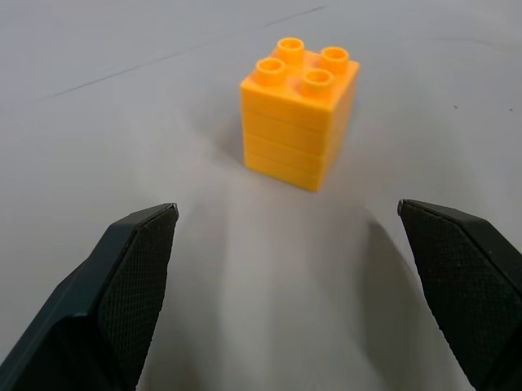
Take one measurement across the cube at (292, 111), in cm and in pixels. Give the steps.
Actual span ≈ 5.1 cm
Edge pixels: (278, 179), (306, 50)
Span in pixels = √((306 − 278)² + (179 − 50)²) = 132 px
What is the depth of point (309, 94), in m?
0.102
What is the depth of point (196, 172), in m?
0.136
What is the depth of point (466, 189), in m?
0.123
